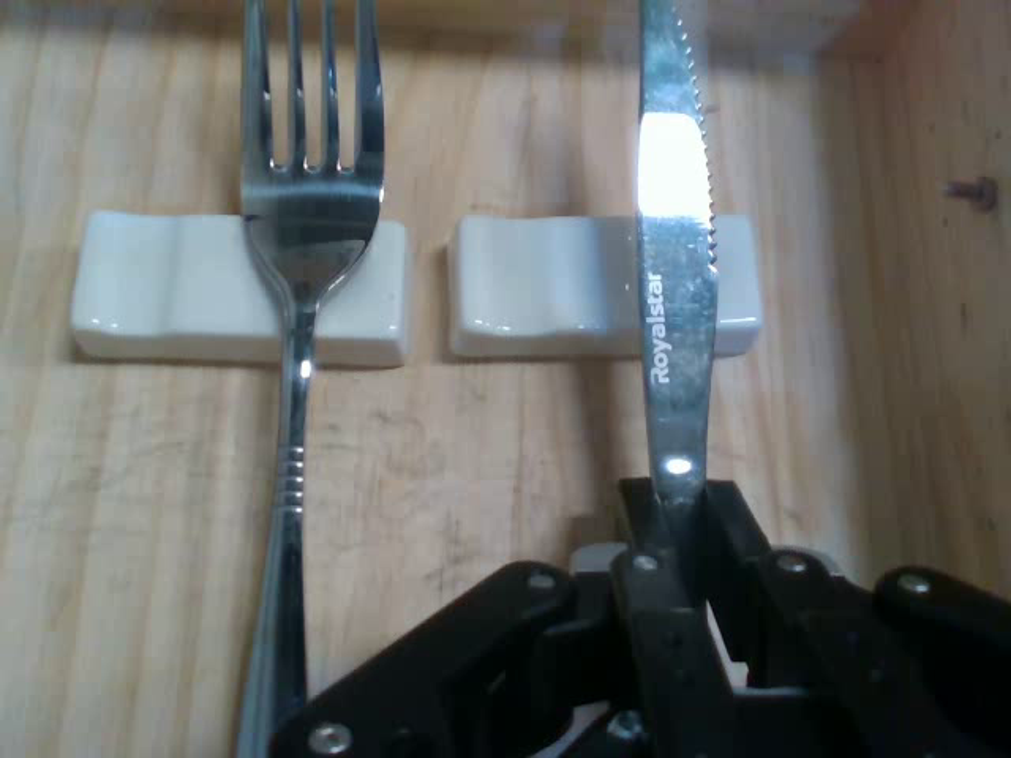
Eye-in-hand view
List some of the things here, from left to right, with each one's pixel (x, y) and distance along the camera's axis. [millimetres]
silver fork: [307, 228], 222 mm
metal screw: [541, 580], 137 mm
metal screw: [789, 562], 140 mm
metal screw: [917, 585], 136 mm
metal screw: [983, 195], 220 mm

